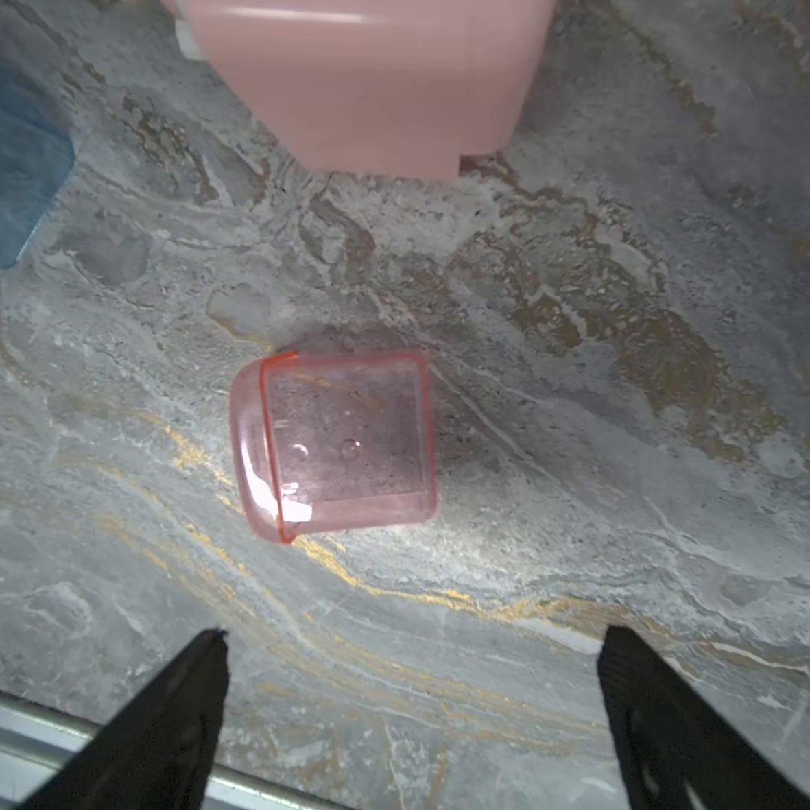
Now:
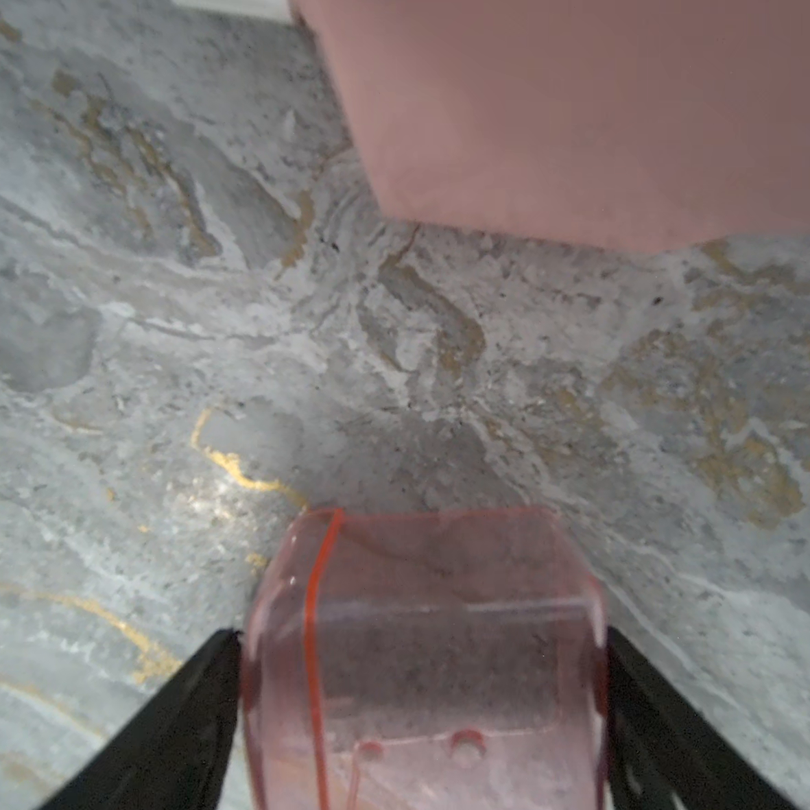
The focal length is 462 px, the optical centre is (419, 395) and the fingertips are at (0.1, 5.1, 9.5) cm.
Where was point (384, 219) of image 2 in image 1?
[310, 172]
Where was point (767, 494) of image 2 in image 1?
[557, 334]
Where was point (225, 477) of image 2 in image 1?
[225, 333]
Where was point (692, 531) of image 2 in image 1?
[511, 359]
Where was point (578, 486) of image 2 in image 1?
[437, 332]
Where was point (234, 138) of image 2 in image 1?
[223, 129]
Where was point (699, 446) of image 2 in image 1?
[511, 304]
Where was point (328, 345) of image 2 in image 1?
[281, 249]
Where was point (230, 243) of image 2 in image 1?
[223, 191]
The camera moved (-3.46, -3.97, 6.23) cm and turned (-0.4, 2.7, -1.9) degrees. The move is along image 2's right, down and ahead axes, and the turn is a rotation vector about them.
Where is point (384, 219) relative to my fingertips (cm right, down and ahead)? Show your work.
Same point in image 1: (310, 172)
Lens distortion: small
Corrected for the turn = (310, 172) rotated by (0.4, -2.7, 1.9) degrees = (294, 161)
Parallax in x = 294 - 384 = -90 px
Pixels from centre = 294 - 419 = -125 px
Depth = (focal length * move right - pixels from centre * move ahead) / parallax = (462 * (-3.46) - (-125) * 6.23) / (-90) = (-1598.52 - (-778.75)) / (-90) = -819.77 / (-90) = 9.1 cm
Right of the camera ≈ -0.7 cm
Down from the camera ≈ -3.2 cm
From the fingertips = (right, down, depth) - fingertips = (-0.7, -3.2, 9.1) - (0.1, 5.1, 9.5) = (-0.8, -8.3, -0.4) cm
Is that point where the fingertips would close? no
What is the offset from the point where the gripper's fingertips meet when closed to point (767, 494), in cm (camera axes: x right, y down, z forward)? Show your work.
Same point in image 1: (557, 334)
Lens distortion: small
Corrected for the turn = (557, 334) rotated by (0.4, -2.7, 1.9) degrees = (536, 336)
Parallax in x = 536 - 767 = -231 px
Pixels from centre = 536 - 419 = 117 px
Depth = (focal length * move right - pixels from centre * move ahead) / parallax = (462 * (-3.46) - 117 * 6.23) / (-231) = (-1598.52 - 728.91) / (-231) = -2327.43 / (-231) = 10.1 cm
Right of the camera ≈ 7.6 cm
Down from the camera ≈ 2.0 cm
From the fingertips = (right, down, depth) - fingertips = (7.6, 2.0, 10.1) - (0.1, 5.1, 9.5) = (7.5, -3.1, 0.6) cm
Is that point where the fingertips would close? no
